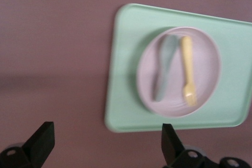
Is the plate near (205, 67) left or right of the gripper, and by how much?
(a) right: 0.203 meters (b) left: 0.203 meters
a
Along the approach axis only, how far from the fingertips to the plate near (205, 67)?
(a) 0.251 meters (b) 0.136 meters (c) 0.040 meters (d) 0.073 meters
a
